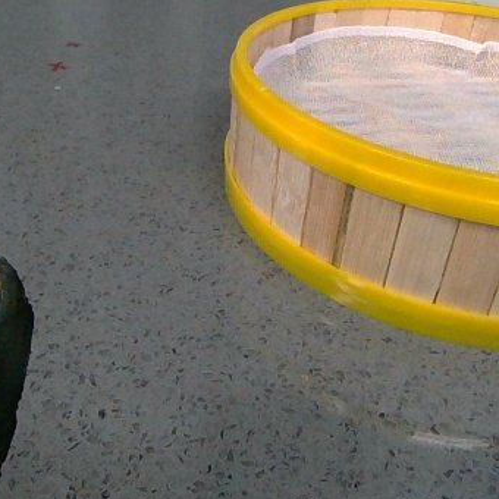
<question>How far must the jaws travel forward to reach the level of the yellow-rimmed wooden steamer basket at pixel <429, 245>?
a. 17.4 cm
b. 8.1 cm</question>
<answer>b</answer>
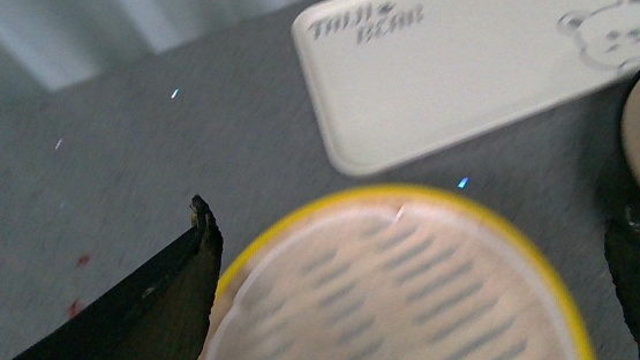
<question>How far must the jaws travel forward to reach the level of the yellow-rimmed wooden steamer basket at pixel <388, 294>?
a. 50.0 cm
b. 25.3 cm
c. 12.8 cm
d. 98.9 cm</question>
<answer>c</answer>
